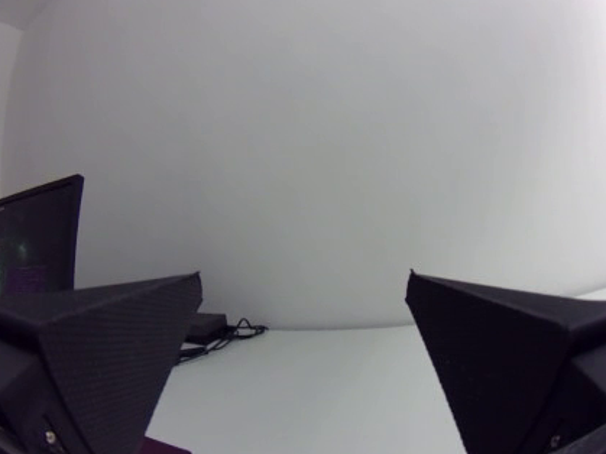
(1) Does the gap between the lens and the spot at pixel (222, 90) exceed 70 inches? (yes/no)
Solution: No.
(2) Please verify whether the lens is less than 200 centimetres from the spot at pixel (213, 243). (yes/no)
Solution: Yes.
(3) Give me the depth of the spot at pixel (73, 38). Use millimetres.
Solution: Close to 1095 millimetres.
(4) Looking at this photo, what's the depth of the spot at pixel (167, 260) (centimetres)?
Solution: I'd estimate 97.1 centimetres.
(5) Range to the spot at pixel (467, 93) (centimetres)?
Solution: Close to 67.3 centimetres.
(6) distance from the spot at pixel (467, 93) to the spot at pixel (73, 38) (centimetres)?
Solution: Just about 167.2 centimetres.
